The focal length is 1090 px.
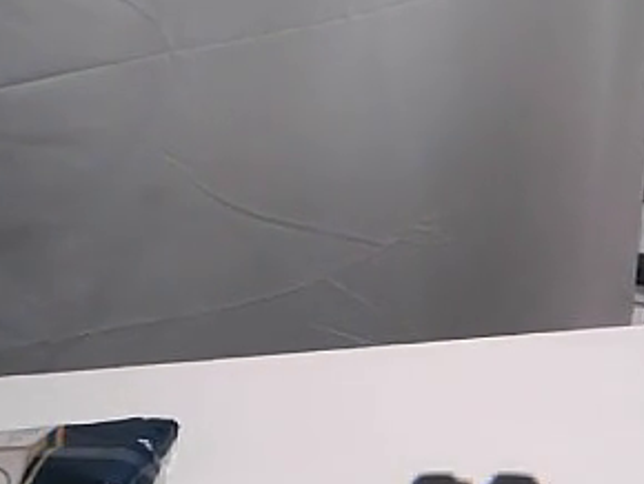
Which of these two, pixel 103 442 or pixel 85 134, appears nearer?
pixel 103 442

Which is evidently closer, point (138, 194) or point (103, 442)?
point (103, 442)

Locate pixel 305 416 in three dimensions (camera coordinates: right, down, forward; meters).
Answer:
(-0.010, 0.101, 0.637)

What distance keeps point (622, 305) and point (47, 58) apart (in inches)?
23.16

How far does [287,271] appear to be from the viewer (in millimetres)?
1099

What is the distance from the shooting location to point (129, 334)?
113.0 cm

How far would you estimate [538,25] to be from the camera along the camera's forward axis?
1.00 m

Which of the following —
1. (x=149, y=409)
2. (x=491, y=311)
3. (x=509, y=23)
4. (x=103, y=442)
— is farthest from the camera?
(x=491, y=311)

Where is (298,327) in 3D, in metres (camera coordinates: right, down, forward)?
(-0.023, 0.087, 1.117)

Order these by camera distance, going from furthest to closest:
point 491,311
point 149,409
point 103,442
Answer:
1. point 491,311
2. point 149,409
3. point 103,442

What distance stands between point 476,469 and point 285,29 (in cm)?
57.0

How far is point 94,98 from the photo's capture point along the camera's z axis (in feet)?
3.46

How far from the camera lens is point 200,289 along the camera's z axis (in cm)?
111.0

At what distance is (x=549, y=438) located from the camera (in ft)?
1.88

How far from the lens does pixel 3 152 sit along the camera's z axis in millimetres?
1075

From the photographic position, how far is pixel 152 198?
1.08 m

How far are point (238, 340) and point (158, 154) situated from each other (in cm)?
20.2

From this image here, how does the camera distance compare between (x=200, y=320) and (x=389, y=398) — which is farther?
(x=200, y=320)

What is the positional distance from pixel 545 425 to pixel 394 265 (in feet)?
1.68

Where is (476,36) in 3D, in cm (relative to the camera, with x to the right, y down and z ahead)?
(14.2, -18.8, 100.6)

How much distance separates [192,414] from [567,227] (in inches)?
20.55

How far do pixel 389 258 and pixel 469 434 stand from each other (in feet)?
1.66

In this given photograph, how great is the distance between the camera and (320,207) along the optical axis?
1075mm
